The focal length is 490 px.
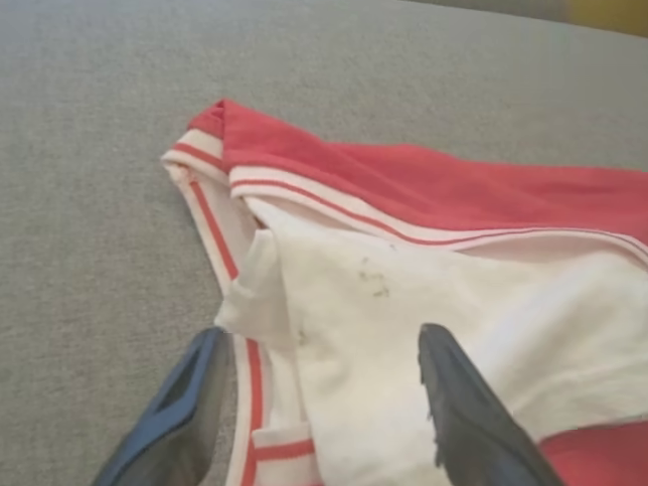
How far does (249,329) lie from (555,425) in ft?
0.312

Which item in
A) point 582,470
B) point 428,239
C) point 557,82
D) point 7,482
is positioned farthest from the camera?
point 557,82

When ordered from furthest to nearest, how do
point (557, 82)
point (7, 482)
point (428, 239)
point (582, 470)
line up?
point (557, 82), point (428, 239), point (582, 470), point (7, 482)

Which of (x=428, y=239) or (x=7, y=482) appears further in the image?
(x=428, y=239)

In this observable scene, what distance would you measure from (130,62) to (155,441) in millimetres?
216

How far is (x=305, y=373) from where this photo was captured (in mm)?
134

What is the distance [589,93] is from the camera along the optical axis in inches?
13.00

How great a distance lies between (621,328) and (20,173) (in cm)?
21.3

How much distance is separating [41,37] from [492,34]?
28.4 centimetres

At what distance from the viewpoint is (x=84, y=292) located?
15.8 cm

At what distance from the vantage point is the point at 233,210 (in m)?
0.181

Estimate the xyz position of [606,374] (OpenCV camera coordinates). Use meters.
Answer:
(0.083, 0.039, 0.141)

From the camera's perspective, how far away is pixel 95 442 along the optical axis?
0.131m

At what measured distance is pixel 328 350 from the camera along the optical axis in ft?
0.452

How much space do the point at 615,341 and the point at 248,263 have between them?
11.3cm

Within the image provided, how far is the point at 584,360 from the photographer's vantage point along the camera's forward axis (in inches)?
5.64

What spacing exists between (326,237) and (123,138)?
10.7 cm

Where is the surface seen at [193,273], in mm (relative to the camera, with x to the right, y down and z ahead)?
(-45, 11, 171)

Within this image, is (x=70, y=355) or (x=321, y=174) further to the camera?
(x=321, y=174)

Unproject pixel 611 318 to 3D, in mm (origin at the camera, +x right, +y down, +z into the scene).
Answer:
(88, 23, 148)

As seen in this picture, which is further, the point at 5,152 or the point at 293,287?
the point at 5,152

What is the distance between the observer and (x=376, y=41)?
0.312 metres

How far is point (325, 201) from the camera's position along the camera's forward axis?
0.559 ft
